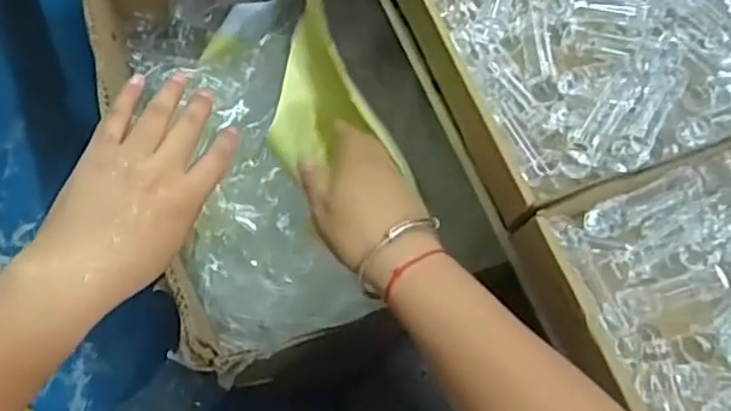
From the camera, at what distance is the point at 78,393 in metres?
1.117

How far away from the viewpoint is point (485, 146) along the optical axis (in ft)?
1.548

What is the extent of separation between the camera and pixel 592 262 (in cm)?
44.2

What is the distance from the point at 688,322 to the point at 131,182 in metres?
0.368

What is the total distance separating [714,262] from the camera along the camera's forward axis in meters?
0.463

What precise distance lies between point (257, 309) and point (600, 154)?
0.402 m

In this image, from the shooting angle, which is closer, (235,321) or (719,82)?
(719,82)

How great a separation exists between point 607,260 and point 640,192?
5.1 centimetres

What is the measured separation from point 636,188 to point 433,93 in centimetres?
16.2

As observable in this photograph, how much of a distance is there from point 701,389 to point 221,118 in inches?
20.37

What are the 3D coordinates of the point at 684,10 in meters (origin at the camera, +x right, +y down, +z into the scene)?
(0.236, -0.147, 0.506)

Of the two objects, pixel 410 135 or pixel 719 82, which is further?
pixel 410 135

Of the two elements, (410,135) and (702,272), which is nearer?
(702,272)

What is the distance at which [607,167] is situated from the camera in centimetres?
45.4

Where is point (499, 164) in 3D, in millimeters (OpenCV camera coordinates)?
(89, -29, 456)

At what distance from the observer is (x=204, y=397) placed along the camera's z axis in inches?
43.68

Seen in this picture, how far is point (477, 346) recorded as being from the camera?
1.206ft

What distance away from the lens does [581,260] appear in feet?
1.454

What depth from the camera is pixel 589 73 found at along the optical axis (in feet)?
1.670

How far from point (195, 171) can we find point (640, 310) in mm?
302

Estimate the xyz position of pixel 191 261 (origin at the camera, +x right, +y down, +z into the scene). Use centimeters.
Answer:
(-18.8, 5.8, 71.0)
